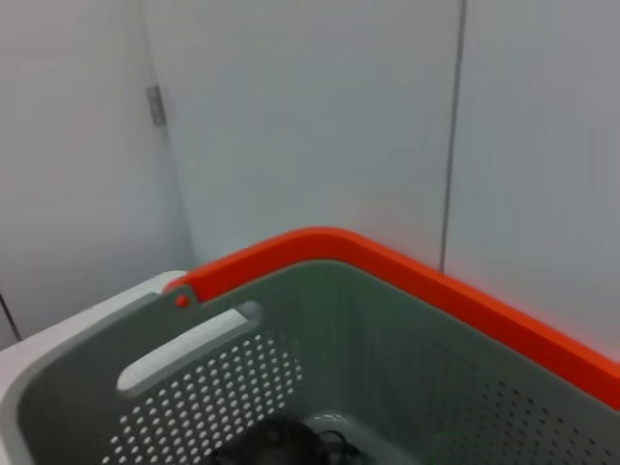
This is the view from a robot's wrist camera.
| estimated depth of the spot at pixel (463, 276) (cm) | 38 |
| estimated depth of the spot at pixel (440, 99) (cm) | 34 |
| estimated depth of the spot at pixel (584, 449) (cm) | 35 |
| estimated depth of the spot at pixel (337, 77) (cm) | 39 |
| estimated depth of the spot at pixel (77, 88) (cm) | 63 |
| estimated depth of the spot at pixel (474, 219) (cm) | 35 |
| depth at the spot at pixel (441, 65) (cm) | 33 |
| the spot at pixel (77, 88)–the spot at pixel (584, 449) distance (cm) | 57 |
